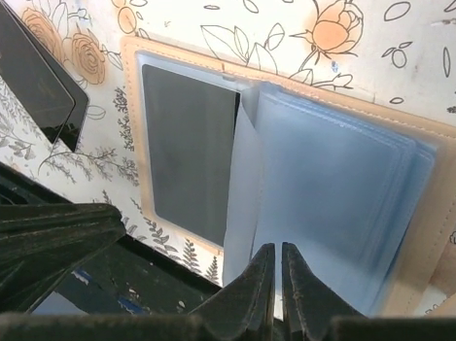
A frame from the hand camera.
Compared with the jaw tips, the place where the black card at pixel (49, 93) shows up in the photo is higher.
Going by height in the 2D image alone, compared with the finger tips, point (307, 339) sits lower.
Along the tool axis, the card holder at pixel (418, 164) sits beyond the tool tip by 1.0 centimeters.
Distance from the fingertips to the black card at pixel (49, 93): 18.8 centimeters.
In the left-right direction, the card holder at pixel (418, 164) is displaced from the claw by 4.7 centimeters to the right.
